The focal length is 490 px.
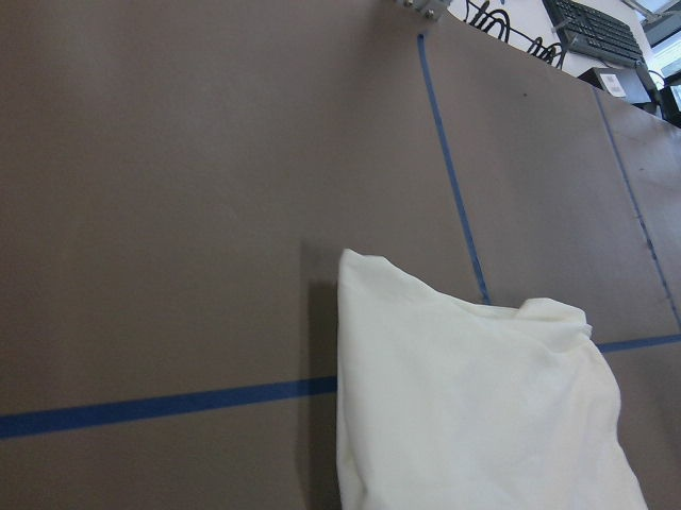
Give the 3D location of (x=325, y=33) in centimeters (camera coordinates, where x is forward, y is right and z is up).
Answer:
(43.6, -1.4, 19.8)

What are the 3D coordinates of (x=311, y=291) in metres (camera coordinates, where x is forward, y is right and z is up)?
(0.337, -0.020, -0.023)

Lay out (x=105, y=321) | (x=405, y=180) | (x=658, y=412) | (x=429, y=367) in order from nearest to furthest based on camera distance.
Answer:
(x=105, y=321), (x=429, y=367), (x=405, y=180), (x=658, y=412)

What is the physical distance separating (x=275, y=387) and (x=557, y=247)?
0.39 m

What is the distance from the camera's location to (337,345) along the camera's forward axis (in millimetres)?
324

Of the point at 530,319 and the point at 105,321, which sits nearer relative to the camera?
the point at 105,321

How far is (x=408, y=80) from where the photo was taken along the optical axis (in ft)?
1.59

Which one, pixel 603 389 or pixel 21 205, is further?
pixel 603 389

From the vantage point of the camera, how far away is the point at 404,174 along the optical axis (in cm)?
43.7

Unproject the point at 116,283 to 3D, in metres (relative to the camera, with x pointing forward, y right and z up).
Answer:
(0.266, -0.120, -0.014)

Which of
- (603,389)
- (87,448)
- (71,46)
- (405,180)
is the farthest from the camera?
(603,389)

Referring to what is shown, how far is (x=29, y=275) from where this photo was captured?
24.3cm

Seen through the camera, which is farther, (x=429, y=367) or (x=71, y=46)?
(x=429, y=367)

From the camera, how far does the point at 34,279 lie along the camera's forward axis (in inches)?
9.58

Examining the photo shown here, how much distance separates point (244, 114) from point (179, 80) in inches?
1.89

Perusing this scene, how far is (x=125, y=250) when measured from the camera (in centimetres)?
27.4

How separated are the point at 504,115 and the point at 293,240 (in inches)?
14.25

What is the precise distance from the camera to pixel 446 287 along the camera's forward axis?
1.374 feet

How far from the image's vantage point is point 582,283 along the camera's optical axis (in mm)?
555

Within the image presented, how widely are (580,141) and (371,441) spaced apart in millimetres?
555

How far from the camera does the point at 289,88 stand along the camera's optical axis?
1.275ft

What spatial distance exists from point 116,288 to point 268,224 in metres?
0.11

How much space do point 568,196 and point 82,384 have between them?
56.2cm
